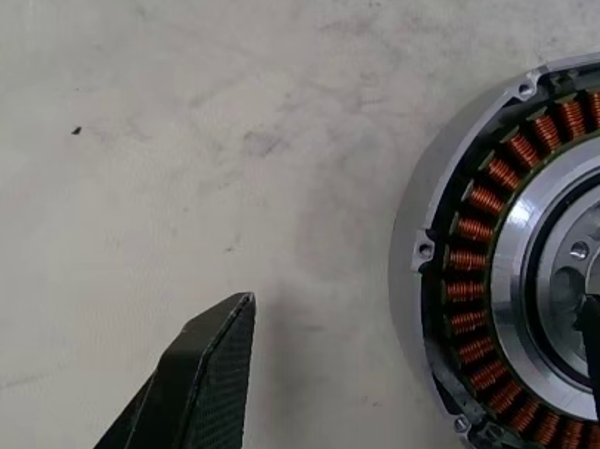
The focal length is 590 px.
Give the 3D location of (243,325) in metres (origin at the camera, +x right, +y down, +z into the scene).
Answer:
(-0.009, 0.016, 0.096)

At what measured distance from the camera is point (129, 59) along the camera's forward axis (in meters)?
0.12

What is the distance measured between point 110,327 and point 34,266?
2.0 centimetres

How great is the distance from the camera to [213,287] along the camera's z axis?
0.12 m

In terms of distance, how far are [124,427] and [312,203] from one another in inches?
2.59

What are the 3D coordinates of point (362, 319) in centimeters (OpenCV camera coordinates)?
(1.4, 2.1, 12.6)

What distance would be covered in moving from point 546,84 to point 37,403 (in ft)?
0.39

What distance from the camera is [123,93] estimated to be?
4.91 inches

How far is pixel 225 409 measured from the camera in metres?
0.09

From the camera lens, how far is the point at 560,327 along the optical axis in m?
0.11

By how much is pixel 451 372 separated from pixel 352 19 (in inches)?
3.03

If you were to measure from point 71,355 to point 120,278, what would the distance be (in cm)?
1.9

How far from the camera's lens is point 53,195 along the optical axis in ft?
0.41

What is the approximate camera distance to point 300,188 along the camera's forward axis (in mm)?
125

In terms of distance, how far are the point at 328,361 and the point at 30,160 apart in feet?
0.24

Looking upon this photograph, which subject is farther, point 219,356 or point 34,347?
point 34,347

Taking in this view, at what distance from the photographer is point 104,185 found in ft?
0.41

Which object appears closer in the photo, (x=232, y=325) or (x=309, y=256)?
(x=232, y=325)

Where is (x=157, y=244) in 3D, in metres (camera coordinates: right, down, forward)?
(-0.029, 0.004, 0.124)

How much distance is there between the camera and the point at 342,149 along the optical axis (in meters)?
0.13

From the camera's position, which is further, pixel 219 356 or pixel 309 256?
pixel 309 256
